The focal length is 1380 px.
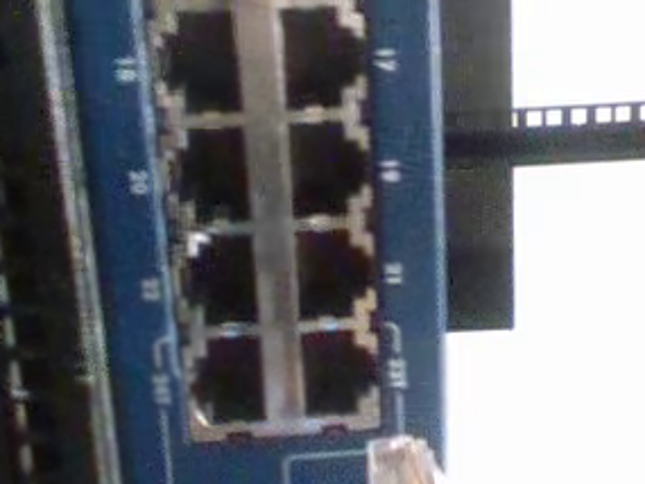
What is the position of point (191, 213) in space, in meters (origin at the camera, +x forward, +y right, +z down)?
(0.177, -0.016, -0.004)

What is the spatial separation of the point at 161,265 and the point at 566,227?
1.546 meters

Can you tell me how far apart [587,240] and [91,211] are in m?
1.563

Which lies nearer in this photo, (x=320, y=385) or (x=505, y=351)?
(x=320, y=385)

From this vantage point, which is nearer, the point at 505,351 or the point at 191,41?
the point at 191,41

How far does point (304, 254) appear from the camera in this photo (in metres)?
0.179

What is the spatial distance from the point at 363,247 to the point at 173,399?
0.106 feet

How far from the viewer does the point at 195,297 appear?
180 millimetres

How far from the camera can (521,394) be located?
1761 millimetres

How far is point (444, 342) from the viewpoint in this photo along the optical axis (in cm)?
17.7

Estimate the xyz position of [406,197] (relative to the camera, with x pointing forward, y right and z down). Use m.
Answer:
(0.177, 0.011, -0.006)

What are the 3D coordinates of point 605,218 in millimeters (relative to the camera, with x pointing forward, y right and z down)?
(1689, 350, -30)

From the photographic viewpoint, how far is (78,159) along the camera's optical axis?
0.172 m

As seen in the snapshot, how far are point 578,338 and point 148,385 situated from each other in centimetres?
159.5

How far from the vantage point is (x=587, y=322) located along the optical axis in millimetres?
1729

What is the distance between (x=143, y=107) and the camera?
17.2 centimetres

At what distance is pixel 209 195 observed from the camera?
17.6 cm

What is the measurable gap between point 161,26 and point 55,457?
0.056 metres

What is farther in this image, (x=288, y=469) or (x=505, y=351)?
(x=505, y=351)

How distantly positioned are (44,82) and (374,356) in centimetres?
5.5

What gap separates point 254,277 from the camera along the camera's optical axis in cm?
18.0
